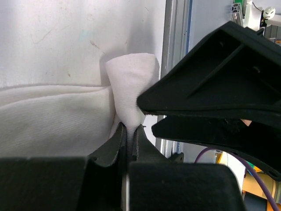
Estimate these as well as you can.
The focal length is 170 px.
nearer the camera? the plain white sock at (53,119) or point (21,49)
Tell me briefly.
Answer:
Should be point (21,49).
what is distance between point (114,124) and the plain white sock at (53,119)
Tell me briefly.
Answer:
I get 5.8 centimetres.
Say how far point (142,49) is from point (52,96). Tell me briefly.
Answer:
Roughly 11.3 centimetres.
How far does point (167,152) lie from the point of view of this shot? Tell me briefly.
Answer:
About 27.7 centimetres.
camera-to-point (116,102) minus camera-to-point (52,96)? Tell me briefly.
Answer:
2.9 centimetres, approximately.
